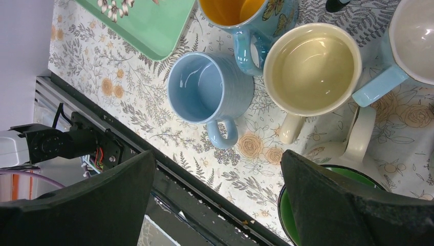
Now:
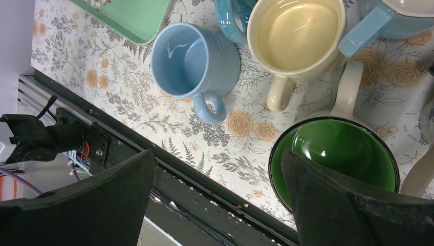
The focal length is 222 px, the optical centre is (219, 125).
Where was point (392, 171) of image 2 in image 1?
hidden
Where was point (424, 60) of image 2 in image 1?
out of view
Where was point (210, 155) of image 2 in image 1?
[220, 172]
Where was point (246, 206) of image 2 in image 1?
[252, 222]
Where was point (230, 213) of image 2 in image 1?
[236, 228]
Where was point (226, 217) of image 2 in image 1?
[233, 231]
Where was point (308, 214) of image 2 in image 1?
on the gripper
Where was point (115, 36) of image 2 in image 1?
[131, 48]
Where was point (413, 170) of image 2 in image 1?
hidden
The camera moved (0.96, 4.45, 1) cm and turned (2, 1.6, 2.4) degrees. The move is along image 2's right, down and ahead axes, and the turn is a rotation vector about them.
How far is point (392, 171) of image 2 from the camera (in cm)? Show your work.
Same point in image 1: hidden, so can't triangulate
Estimated depth ≈ 17.4 cm
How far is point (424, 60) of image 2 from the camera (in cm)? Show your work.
Same point in image 1: out of view, so can't triangulate
Estimated depth ≈ 23.3 cm
